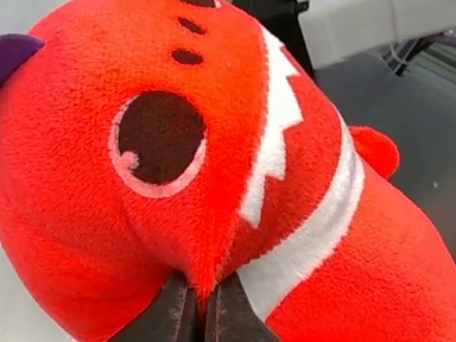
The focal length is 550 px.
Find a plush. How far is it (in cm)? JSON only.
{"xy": [161, 138], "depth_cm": 12.4}
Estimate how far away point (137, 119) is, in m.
0.125
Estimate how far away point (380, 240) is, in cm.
15.2
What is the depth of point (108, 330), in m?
0.146
